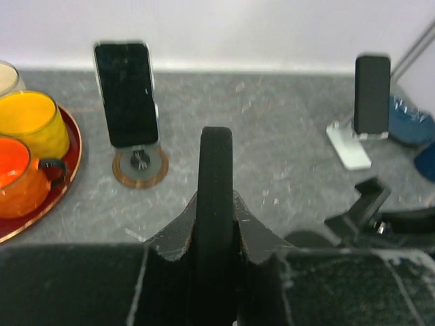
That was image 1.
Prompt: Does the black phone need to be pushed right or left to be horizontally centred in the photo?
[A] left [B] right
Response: [B]

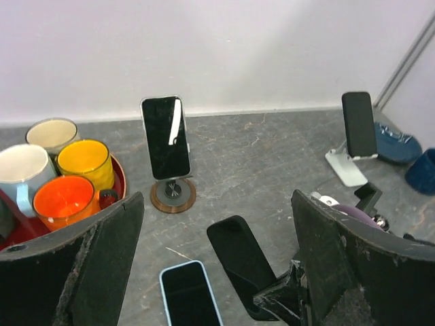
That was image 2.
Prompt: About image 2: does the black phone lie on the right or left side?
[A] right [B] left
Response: [A]

